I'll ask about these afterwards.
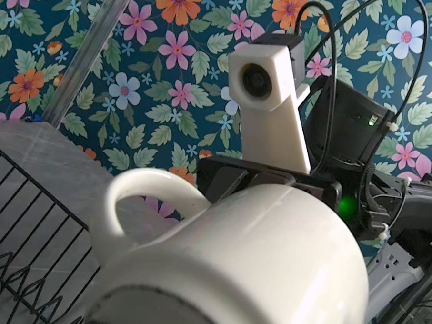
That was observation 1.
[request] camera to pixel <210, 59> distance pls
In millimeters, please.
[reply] Roughly 812 millimeters from the viewpoint.
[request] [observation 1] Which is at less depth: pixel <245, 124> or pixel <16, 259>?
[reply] Pixel <245, 124> is nearer the lens.
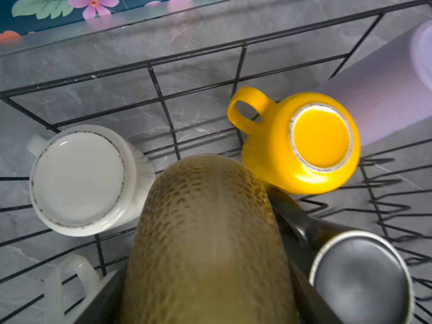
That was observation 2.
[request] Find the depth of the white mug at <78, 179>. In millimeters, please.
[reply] 158 millimeters from the camera.
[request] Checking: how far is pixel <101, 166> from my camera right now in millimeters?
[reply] 161 millimeters, roughly.
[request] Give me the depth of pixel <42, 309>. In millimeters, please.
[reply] Pixel <42, 309> sits about 236 millimeters away.
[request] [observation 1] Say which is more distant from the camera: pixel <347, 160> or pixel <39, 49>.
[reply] Pixel <39, 49>, I'd say.
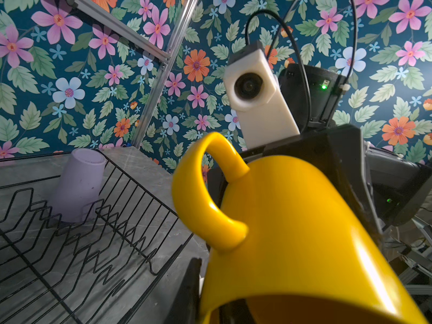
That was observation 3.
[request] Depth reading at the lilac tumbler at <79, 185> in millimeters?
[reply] Approximately 343 millimeters.
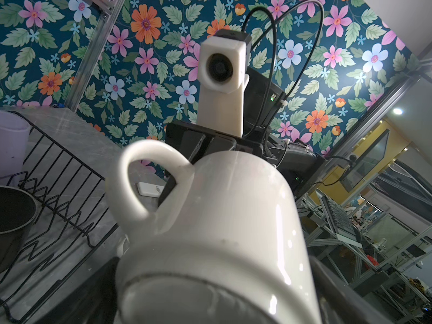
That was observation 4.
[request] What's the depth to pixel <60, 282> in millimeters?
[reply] Looks like 232 millimeters.
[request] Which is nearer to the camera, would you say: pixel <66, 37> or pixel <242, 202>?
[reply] It looks like pixel <242, 202> is nearer.
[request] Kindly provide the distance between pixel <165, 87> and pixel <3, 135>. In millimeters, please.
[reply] Estimated: 530 millimeters.
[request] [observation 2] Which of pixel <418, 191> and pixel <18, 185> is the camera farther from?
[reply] Pixel <418, 191> is the farther one.
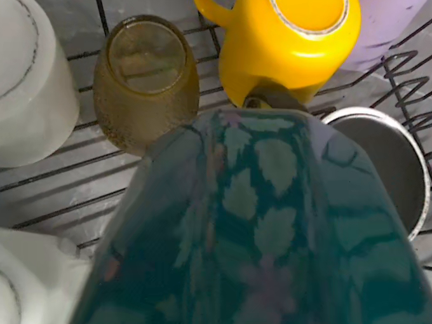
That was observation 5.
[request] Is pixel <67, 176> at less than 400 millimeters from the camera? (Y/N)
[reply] Y
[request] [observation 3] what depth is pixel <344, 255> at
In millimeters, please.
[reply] Its depth is about 63 millimeters.
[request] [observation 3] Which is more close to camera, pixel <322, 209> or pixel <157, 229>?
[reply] That would be pixel <322, 209>.
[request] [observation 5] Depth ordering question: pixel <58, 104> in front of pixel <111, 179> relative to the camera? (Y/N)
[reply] Y
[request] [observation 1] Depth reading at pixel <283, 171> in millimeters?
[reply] The camera is 212 millimeters from pixel <283, 171>.
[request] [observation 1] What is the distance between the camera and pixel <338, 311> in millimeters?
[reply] About 100 millimeters.
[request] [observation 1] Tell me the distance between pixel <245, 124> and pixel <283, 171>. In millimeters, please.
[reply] My estimate is 39 millimeters.
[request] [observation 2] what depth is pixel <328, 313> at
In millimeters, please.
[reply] Maybe 74 millimeters.
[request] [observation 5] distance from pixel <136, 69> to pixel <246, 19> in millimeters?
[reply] Looks like 70 millimeters.
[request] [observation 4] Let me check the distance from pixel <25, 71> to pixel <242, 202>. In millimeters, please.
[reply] 811 millimeters
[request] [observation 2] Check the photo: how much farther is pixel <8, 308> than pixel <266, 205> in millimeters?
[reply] Roughly 140 millimeters farther from the camera.
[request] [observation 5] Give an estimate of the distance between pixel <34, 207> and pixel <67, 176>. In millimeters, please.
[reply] It's about 29 millimeters.
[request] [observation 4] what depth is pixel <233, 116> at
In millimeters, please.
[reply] That's 176 millimeters.
